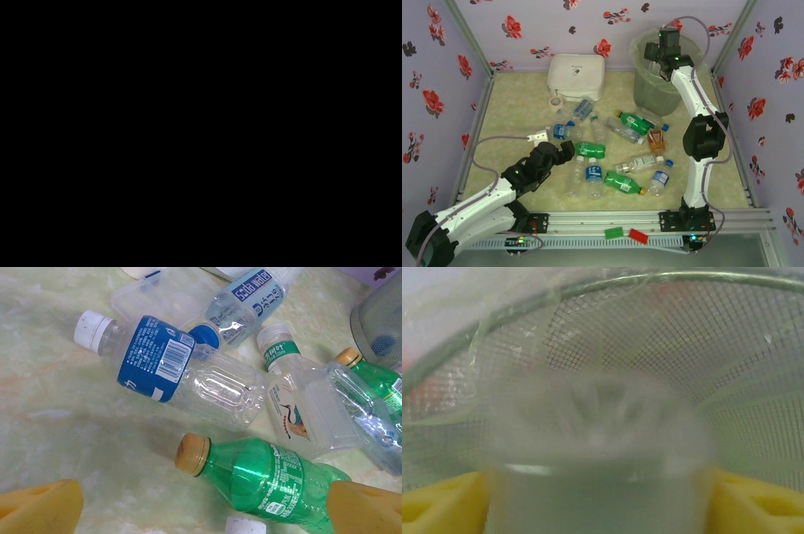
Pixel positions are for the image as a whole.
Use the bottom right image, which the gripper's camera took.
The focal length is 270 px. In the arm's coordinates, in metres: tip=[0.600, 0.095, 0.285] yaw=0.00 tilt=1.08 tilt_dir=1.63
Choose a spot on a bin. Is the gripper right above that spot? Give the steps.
Bin: at (673, 329)
Spot straight below the gripper: (592, 486)
Gap right in the picture ≈ 0.047 m
Gap up in the picture ≈ 0.083 m
Picture right, in the arm's axes = (cos(yaw), sin(yaw)) = (cos(0.00), sin(0.00)) = (1.000, 0.000)
Picture up, in the arm's axes = (-sin(yaw), cos(yaw)) = (0.000, 1.000)
Move = gap right × picture right + gap up × picture up = 0.047 × (1.000, 0.000) + 0.083 × (0.000, 1.000) = (0.047, 0.083) m
Target = tip + move = (0.600, 0.095) + (0.047, 0.083) = (0.647, 0.178) m
Distance to move = √(0.047² + 0.083²) = 0.095 m
Lined up (within 0.02 m)? 0.095 ≥ 0.02, so no
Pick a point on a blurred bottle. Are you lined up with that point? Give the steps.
Blurred bottle: at (597, 432)
Spot straight below the gripper: (592, 486)
Gap right in the picture ≈ 0.002 m
Gap up in the picture ≈ 0.030 m
Picture right, in the arm's axes = (cos(yaw), sin(yaw)) = (cos(0.00), sin(0.00)) = (1.000, 0.000)
Picture up, in the arm's axes = (-sin(yaw), cos(yaw)) = (0.000, 1.000)
Move = gap right × picture right + gap up × picture up = 0.002 × (1.000, 0.000) + 0.030 × (0.000, 1.000) = (0.002, 0.030) m
Target = tip + move = (0.600, 0.095) + (0.002, 0.030) = (0.602, 0.125) m
Distance to move = √(0.002² + 0.030²) = 0.030 m
Lined up (within 0.02 m)? 0.030 ≥ 0.02, so no
